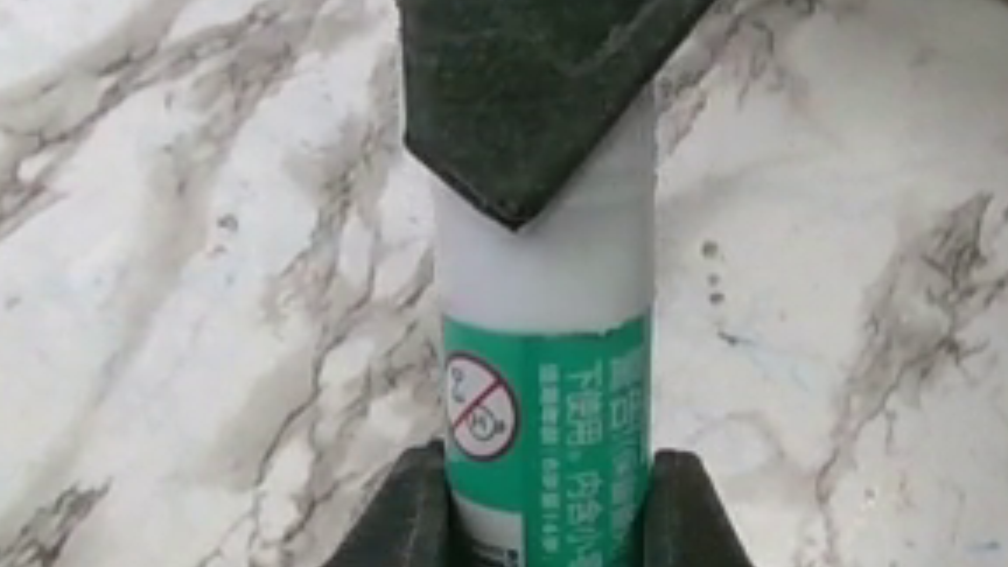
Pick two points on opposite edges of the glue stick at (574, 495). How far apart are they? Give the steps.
Real size ≈ 1.7 cm
Endpoints: (453, 495), (642, 495)
Size in the image = 642 - 453 = 189 px
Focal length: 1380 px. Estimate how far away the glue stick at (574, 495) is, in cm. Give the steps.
Depth = focal length * real size / size in the image = 1380 * 1.7 / 189 = 12.4 cm
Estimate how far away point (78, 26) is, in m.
0.530
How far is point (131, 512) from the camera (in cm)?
41.5
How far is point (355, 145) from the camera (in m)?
0.497
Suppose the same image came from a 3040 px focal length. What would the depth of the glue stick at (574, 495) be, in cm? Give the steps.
Depth = focal length * real size / size in the image = 3040 * 1.7 / 189 = 27.3 cm
